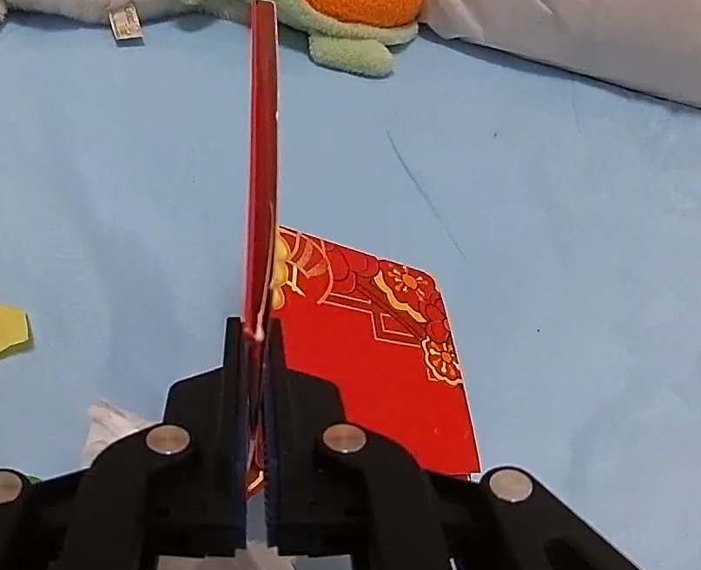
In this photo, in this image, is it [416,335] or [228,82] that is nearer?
[416,335]

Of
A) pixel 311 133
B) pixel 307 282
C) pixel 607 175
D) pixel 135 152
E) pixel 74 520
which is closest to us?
pixel 74 520

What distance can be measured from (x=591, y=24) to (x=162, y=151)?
32.7cm

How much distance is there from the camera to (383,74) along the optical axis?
34.3cm

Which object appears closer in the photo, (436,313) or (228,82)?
(436,313)

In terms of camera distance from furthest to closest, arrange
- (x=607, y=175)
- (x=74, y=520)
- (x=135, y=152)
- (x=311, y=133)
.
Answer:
(x=607, y=175)
(x=311, y=133)
(x=135, y=152)
(x=74, y=520)

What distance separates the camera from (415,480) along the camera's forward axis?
7.6 cm

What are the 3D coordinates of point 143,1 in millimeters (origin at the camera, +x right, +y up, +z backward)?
(-139, 195, -312)

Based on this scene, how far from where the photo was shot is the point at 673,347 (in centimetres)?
25.9

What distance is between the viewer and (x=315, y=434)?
0.088 metres

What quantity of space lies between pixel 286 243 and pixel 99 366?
0.300 ft

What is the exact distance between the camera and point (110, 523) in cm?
6.0

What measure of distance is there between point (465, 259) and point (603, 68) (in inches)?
9.98

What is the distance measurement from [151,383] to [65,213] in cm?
10.0

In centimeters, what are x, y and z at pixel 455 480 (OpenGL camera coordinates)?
(1.8, -3.2, -8.4)

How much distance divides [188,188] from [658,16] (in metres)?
0.375

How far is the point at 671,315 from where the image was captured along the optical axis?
0.271 metres

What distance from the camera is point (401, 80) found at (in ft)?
1.138

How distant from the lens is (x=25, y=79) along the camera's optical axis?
277 mm

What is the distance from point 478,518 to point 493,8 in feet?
1.220

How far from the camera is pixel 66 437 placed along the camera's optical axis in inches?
6.84

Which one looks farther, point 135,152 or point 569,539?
point 135,152

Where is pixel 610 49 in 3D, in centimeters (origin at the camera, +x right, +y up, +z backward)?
(21.7, 17.5, -36.4)
